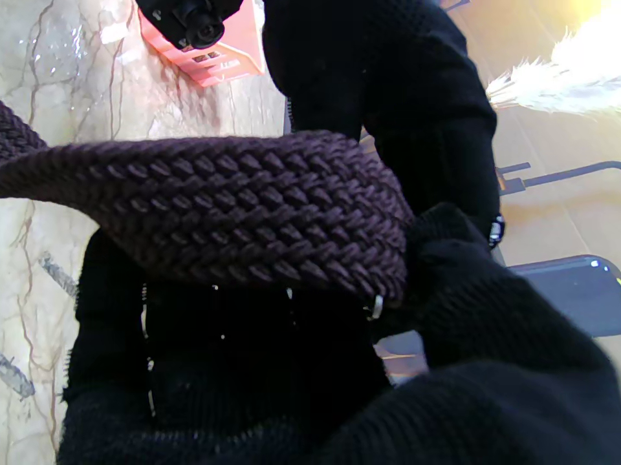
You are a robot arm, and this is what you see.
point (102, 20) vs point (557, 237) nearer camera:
Point (102, 20).
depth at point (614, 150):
459 mm.
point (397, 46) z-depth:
131 mm.
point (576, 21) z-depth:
609 mm.
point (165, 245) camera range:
65 mm.
